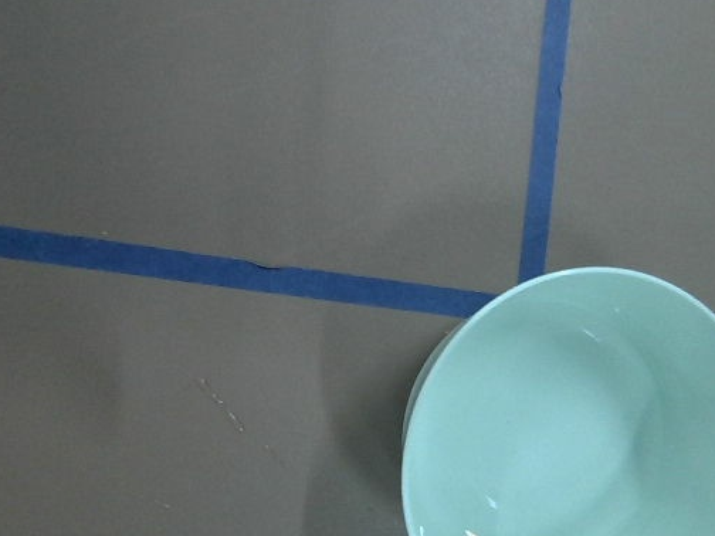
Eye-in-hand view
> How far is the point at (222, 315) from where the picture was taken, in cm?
20.5
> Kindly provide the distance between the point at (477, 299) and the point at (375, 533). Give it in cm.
8.3
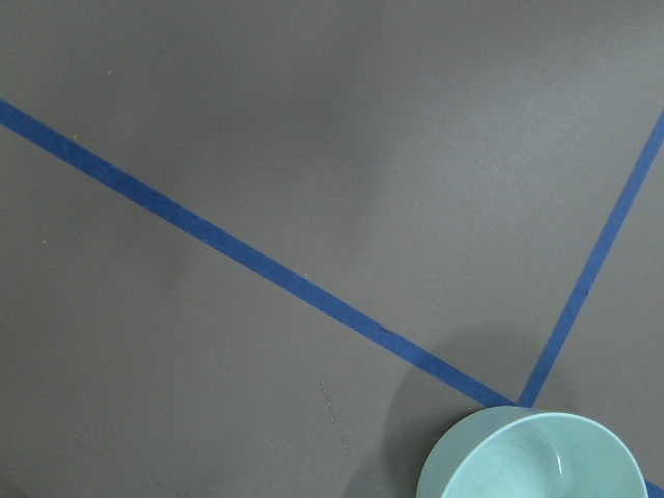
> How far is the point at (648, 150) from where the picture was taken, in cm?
29.1
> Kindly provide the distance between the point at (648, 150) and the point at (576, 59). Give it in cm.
7.2
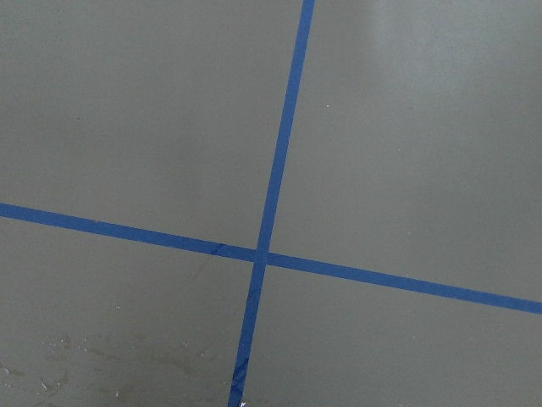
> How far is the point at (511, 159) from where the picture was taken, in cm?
35.3
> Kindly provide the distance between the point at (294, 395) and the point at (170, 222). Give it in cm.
17.1
